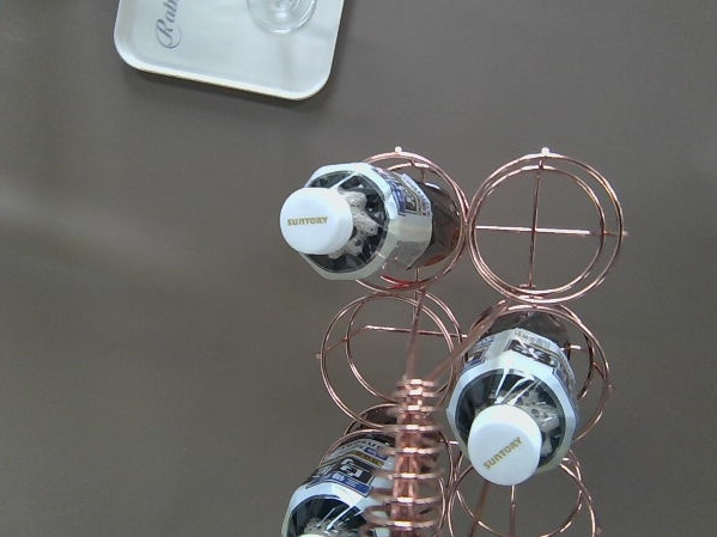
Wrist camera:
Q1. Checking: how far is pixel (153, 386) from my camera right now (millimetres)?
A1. 588 mm

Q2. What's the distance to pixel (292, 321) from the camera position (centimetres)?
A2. 57.7 cm

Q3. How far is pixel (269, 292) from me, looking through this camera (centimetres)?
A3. 57.6 cm

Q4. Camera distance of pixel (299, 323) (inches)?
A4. 22.7 in

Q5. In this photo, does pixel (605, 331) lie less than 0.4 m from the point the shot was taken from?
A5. no

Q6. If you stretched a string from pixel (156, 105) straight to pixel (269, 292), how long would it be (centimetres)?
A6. 22.5 cm

